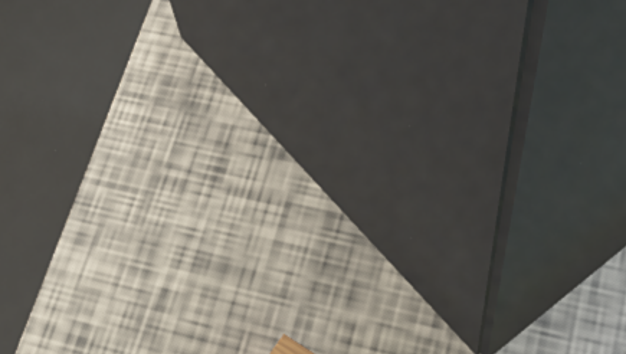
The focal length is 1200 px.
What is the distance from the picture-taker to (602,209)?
0.788m

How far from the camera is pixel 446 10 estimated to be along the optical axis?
0.551 meters

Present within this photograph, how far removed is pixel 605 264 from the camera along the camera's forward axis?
91.9cm

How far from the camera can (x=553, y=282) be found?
85.0 cm

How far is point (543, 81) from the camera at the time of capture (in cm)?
53.9

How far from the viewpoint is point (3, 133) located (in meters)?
2.089

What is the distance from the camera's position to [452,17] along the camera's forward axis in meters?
0.551

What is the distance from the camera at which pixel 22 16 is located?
2197mm

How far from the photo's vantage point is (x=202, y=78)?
1.017 meters
